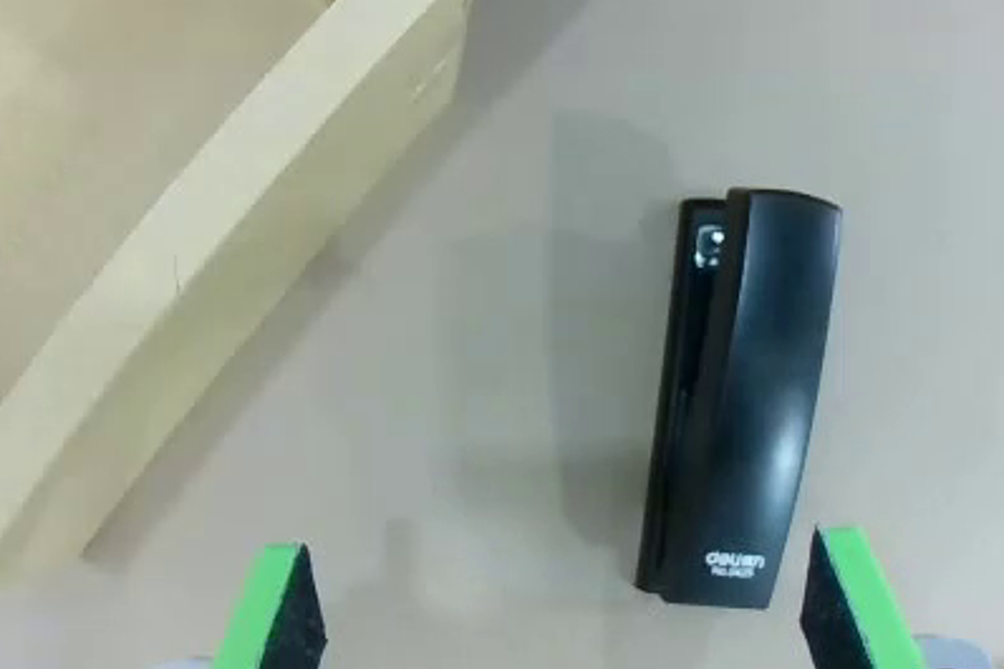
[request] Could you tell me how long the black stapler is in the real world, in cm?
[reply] Approx. 10.9 cm.
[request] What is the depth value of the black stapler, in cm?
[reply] Approx. 22.7 cm.
